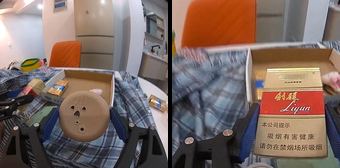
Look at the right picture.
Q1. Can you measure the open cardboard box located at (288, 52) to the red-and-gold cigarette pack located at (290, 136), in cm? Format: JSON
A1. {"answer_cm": 28.4}

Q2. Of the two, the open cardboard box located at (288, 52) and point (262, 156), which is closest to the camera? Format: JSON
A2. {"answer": "point (262, 156)"}

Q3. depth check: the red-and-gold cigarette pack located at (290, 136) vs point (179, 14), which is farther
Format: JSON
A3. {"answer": "point (179, 14)"}

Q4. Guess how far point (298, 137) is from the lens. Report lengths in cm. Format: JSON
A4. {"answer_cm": 9.4}

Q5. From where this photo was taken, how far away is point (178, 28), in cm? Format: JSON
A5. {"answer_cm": 135.4}

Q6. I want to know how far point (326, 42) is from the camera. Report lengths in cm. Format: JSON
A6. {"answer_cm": 47.4}

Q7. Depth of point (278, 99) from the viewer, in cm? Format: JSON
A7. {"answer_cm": 11.7}

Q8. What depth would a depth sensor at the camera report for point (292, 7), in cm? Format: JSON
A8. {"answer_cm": 134.2}

